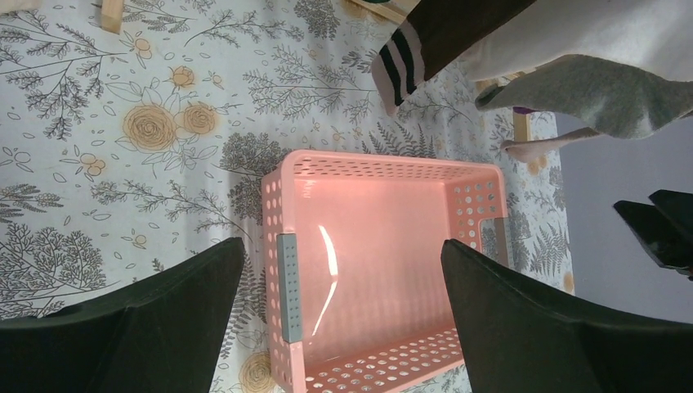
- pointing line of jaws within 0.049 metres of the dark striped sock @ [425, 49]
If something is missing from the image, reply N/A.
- No
